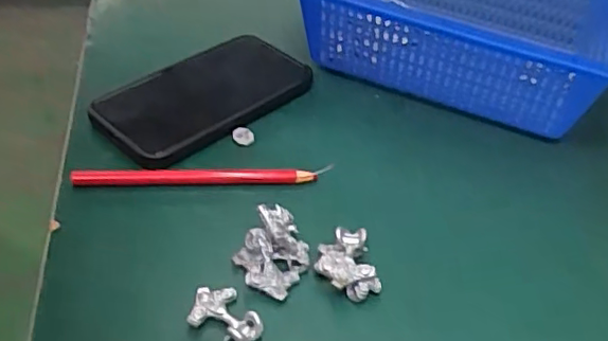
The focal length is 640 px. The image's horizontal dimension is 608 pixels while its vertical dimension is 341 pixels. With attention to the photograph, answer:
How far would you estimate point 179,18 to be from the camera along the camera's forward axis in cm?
99.2

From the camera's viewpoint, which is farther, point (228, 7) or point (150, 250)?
point (228, 7)

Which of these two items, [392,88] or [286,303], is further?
[392,88]

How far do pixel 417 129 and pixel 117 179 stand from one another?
0.693 feet

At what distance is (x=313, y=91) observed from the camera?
0.49 meters

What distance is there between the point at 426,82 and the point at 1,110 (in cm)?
124.1

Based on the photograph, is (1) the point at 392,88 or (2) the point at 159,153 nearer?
(2) the point at 159,153

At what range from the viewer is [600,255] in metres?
0.41

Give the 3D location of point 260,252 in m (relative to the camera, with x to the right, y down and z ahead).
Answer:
(-0.025, 0.046, 0.357)

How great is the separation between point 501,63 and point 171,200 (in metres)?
0.23

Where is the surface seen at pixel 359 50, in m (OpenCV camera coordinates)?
(0.041, -0.090, 0.477)

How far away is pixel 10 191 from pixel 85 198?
1.09m

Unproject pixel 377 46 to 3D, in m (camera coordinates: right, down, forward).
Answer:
(0.054, -0.091, 0.467)

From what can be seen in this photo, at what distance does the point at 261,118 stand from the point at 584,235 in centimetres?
23.0

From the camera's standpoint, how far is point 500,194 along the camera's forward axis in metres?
0.43

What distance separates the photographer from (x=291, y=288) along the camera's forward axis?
13.87 inches

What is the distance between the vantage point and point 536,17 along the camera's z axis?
1.812 ft

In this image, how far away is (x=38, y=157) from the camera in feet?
4.59

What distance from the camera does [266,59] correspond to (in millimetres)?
491

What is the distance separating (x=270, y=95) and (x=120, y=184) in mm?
127

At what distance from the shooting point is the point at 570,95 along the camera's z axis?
1.417ft

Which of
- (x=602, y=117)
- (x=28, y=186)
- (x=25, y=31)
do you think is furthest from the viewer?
(x=25, y=31)

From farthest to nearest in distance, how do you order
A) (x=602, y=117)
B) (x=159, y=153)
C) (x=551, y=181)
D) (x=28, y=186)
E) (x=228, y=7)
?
1. (x=28, y=186)
2. (x=228, y=7)
3. (x=602, y=117)
4. (x=551, y=181)
5. (x=159, y=153)
